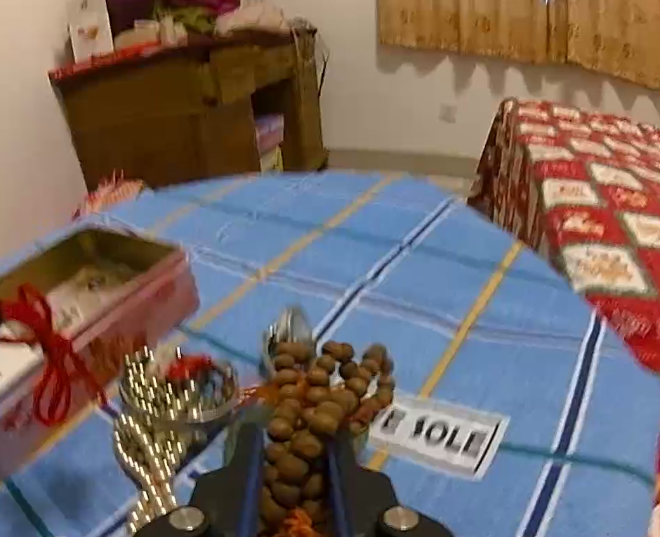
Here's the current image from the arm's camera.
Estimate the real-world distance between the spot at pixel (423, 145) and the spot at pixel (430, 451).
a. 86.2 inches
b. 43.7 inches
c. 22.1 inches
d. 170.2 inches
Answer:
a.
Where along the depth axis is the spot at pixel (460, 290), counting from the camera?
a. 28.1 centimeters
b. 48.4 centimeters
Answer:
a.
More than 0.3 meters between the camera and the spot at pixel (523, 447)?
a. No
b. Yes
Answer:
a.
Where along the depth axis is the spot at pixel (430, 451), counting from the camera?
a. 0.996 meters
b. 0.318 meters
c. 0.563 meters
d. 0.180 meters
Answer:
d.
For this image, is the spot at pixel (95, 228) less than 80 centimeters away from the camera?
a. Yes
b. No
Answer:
a.
